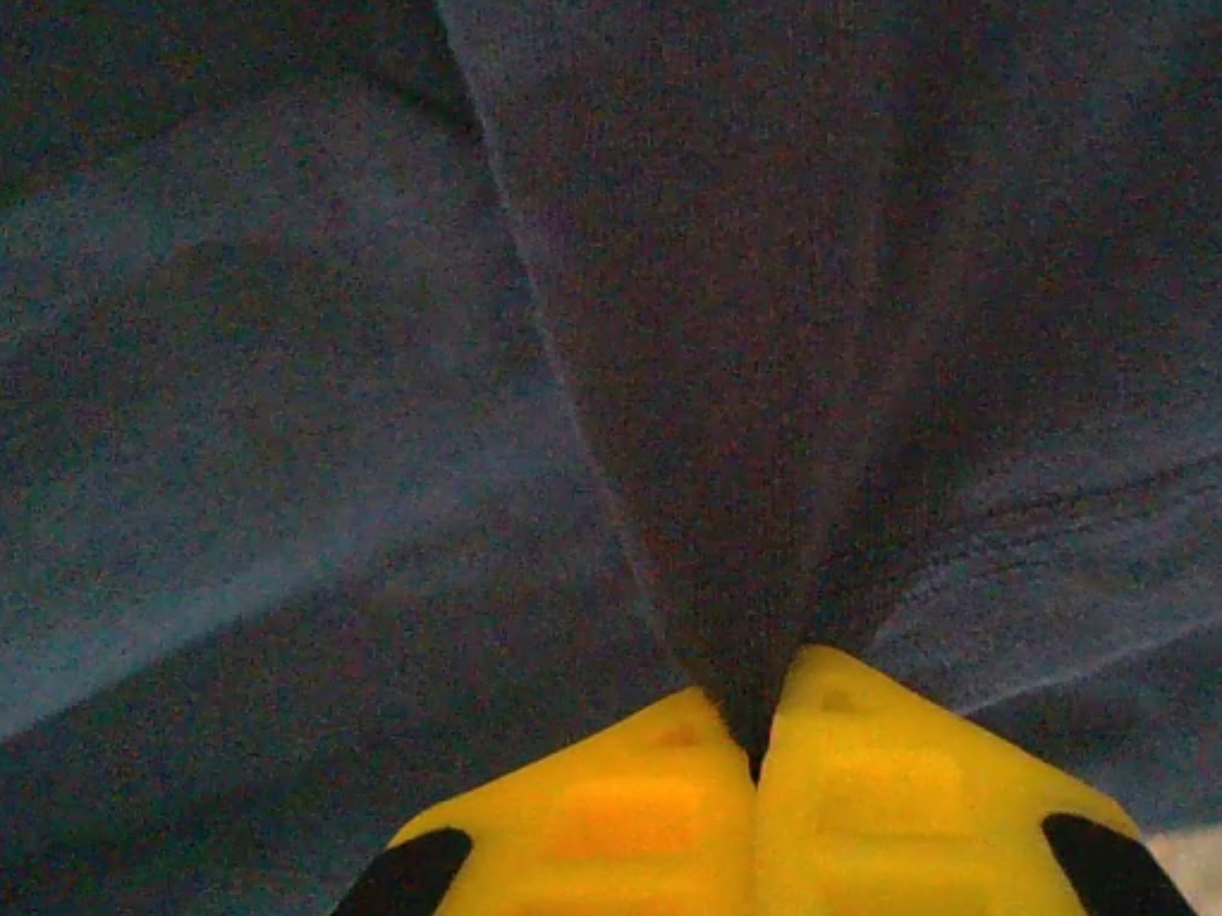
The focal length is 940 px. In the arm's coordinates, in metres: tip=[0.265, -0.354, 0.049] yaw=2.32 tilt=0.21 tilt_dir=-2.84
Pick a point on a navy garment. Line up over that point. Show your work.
Navy garment: at (950, 147)
Where the gripper would land: (743, 602)
Gap right in the picture ≈ 0.026 m
Gap up in the picture ≈ 0.053 m
Picture right, in the arm's axes = (cos(yaw), sin(yaw)) = (cos(2.32), sin(2.32)) = (-0.681, 0.732)
Picture up, in the arm's axes = (-sin(yaw), cos(yaw)) = (-0.732, -0.681)
Move = gap right · picture right + gap up · picture up = 0.026 · (-0.681, 0.732) + 0.053 · (-0.732, -0.681) = (-0.057, -0.017) m
Target = tip + move = (0.265, -0.354) + (-0.057, -0.017) = (0.208, -0.371) m
Length of the move = √((-0.057)² + (-0.017)²) = 0.059 m
Lined up to begin with (within 0.02 m)? 0.059 ≥ 0.02, so no
